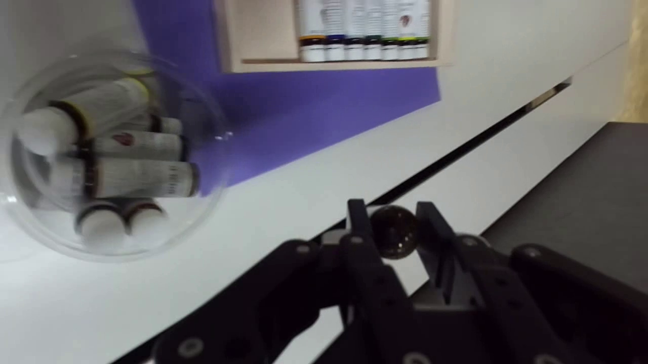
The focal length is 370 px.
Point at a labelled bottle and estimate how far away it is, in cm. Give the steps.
Location: (82, 115)
Edge pixels: (74, 94), (94, 135)
Span in pixels = √((94 − 74)² + (135 − 94)²) = 46 px
Real span ≈ 2.7 cm
Distance from the camera = focal length × real span ÷ span in pixels = 370 × 2.7 ÷ 46 = 21.7 cm
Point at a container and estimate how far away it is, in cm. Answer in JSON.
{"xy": [84, 71], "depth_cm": 24.6}
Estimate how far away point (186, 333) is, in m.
0.084
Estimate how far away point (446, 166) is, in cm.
52.9
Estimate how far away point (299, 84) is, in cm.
35.0
